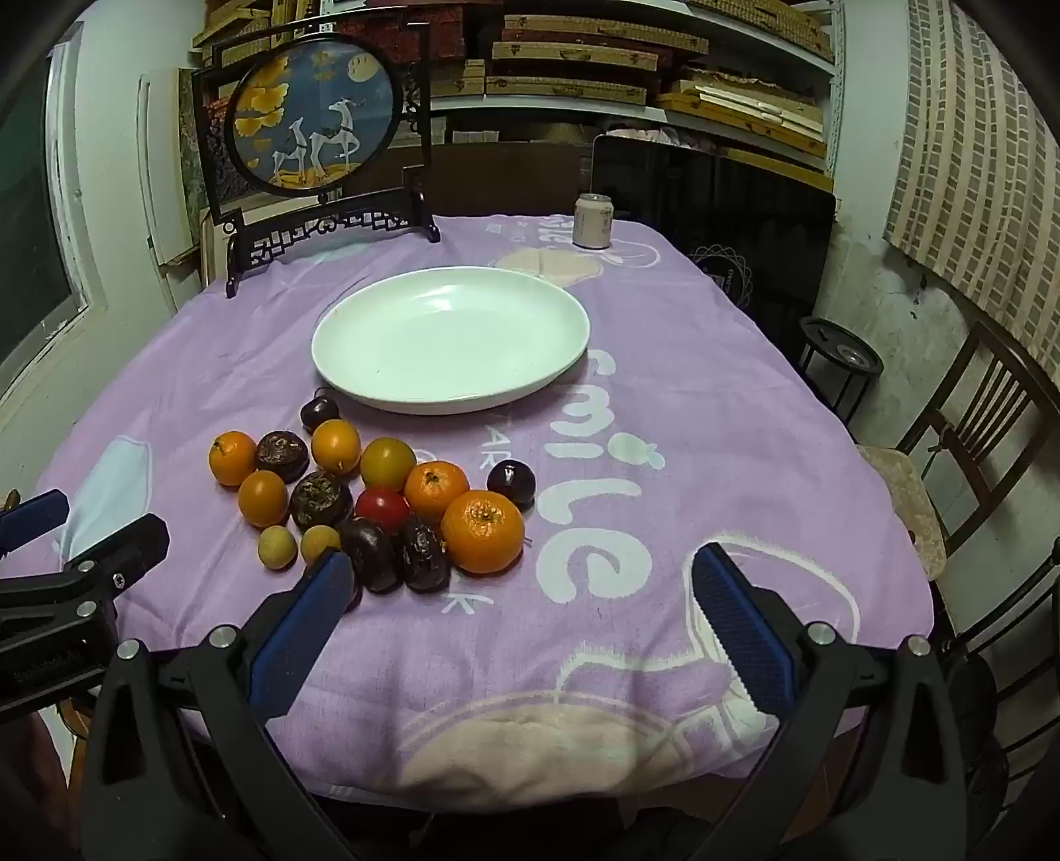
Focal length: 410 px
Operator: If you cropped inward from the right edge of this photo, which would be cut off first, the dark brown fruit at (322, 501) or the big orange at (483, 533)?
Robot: The big orange.
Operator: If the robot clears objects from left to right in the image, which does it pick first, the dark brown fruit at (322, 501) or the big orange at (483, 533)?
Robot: The dark brown fruit.
